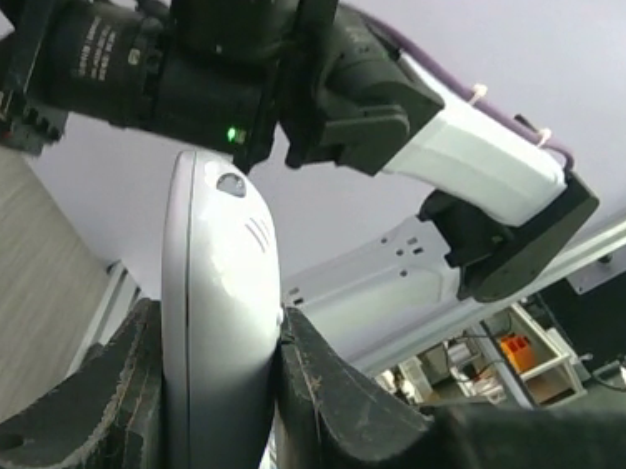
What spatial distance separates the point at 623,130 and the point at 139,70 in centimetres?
72.4

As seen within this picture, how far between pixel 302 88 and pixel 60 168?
535 millimetres

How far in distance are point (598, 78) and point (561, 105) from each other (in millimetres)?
50

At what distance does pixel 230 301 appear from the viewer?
10.0cm

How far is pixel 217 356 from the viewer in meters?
0.100

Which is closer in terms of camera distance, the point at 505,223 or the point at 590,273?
the point at 505,223

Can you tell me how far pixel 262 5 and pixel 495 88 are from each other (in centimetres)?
59.7

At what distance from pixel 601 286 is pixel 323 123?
831 mm

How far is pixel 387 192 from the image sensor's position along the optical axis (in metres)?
0.849

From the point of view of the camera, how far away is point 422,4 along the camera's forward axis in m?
0.763

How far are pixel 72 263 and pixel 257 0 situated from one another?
50.5 cm

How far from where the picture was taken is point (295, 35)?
0.302m

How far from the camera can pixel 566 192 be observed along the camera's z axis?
49.4 cm

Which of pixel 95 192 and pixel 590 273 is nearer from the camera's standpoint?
pixel 95 192

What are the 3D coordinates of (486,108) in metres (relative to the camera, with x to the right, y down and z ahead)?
(0.110, -0.081, 0.433)

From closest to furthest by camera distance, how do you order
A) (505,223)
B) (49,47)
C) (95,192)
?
(49,47)
(505,223)
(95,192)

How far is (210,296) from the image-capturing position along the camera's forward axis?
9.8 centimetres

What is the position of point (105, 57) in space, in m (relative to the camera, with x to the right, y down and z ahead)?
(-0.097, -0.083, 0.295)

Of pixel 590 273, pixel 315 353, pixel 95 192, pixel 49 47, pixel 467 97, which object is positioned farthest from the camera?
pixel 590 273

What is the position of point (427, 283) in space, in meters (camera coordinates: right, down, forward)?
(0.088, 0.039, 0.528)

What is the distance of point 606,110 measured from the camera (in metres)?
0.840

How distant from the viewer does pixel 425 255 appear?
1.730 ft

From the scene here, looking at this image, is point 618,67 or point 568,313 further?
point 568,313
